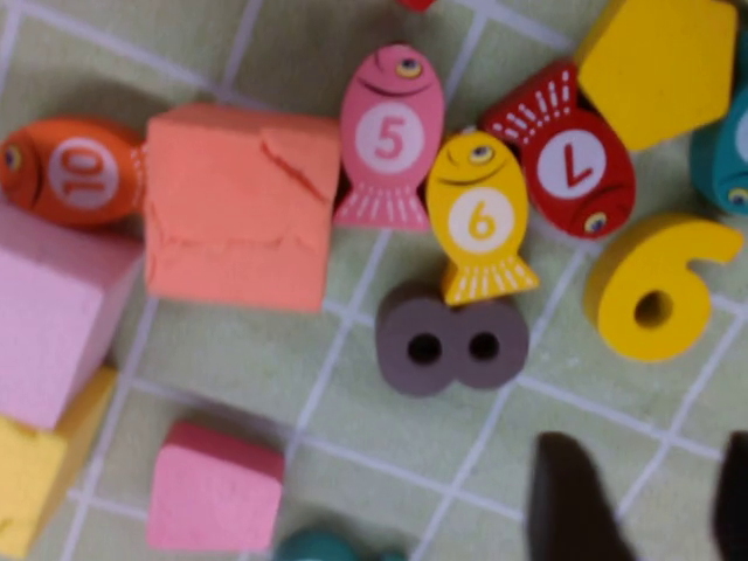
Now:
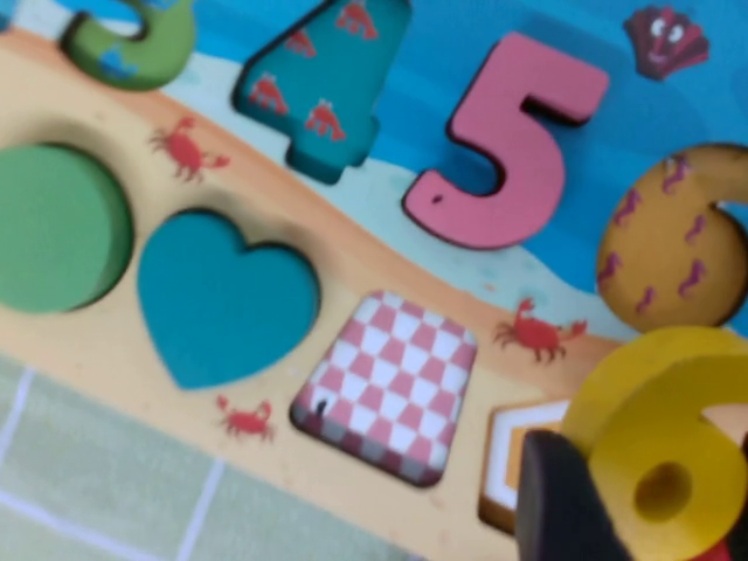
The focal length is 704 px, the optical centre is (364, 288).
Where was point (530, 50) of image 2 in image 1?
out of view
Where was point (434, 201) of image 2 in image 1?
out of view
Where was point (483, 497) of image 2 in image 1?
out of view
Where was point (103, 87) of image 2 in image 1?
out of view
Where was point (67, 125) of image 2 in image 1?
out of view
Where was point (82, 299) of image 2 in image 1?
out of view
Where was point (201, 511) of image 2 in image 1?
out of view
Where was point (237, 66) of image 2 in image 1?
out of view
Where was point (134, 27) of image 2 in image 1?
out of view
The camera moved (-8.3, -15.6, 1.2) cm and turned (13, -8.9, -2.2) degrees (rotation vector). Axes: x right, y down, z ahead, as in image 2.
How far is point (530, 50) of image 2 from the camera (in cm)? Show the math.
Same point in image 1: out of view, so can't triangulate
Estimated depth: about 12.8 cm
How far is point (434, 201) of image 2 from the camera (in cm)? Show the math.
Same point in image 1: out of view, so can't triangulate
Estimated depth: about 13.6 cm
